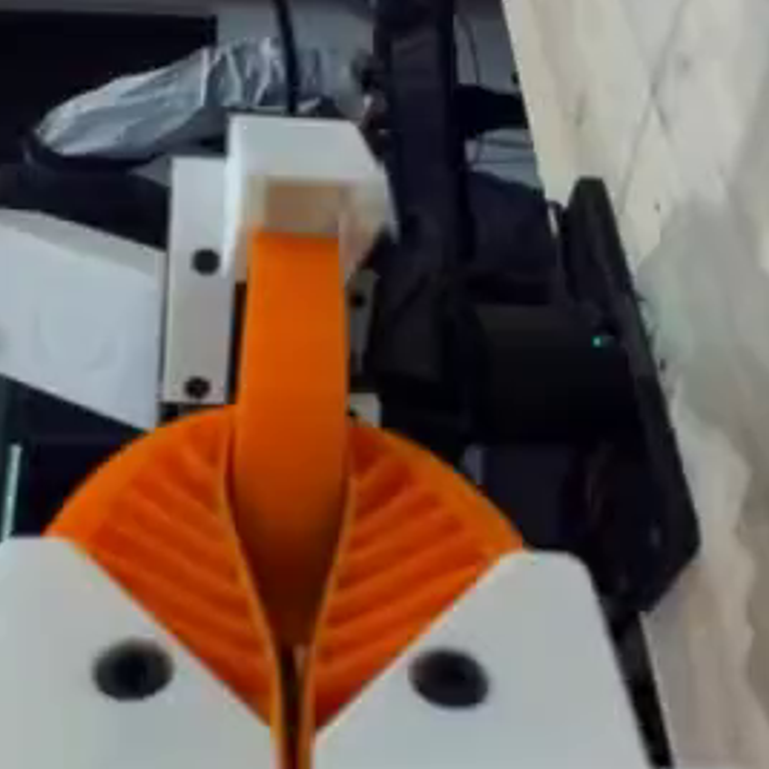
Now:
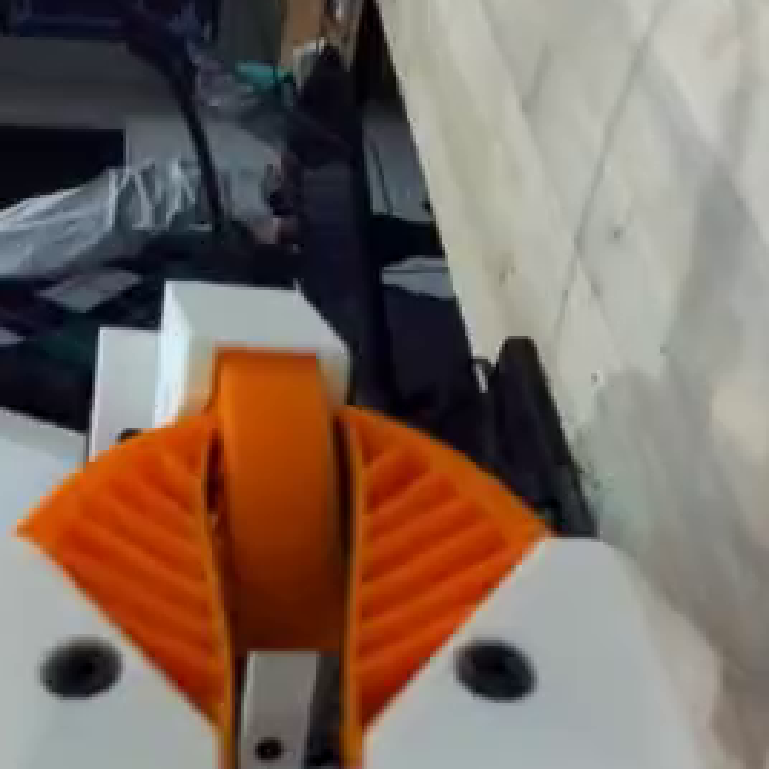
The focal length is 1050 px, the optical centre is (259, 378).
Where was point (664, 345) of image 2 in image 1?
[726, 175]
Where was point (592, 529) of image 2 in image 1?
[647, 347]
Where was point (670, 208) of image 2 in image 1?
[739, 37]
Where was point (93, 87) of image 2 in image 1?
out of view
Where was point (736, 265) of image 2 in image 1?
out of view
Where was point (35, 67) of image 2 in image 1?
out of view
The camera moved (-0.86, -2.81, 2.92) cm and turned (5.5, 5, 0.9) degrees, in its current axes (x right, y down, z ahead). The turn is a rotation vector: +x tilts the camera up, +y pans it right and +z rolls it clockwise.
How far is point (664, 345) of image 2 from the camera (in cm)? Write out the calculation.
In image 1: (726, 175)
Lens distortion: small
Without the rotation = (726, 175) rotated by (-5.5, -5, -0.9) degrees = (612, 277)
Disparity in y = 277 − 345 = -68 px
Pixels from centre = 277 − 378 = -101 px
Depth = (focal length × move down − pixels from centre × move ahead) ÷ disparity = (1050 × (-2.81) − (-101) × 2.92) ÷ (-68) = (-2950.5 − (-294.92)) ÷ (-68) = -2655.58 ÷ (-68) = 39.1 cm
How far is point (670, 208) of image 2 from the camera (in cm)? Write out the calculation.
In image 1: (739, 37)
Lens distortion: small
Without the rotation = (739, 37) rotated by (-5.5, -5, -0.9) degrees = (617, 149)
Disparity in y = 149 − 208 = -59 px
Pixels from centre = 149 − 378 = -229 px
Depth = (focal length × move down − pixels from centre × move ahead) ÷ disparity = (1050 × (-2.81) − (-229) × 2.92) ÷ (-59) = (-2950.5 − (-668.68)) ÷ (-59) = -2281.82 ÷ (-59) = 38.7 cm
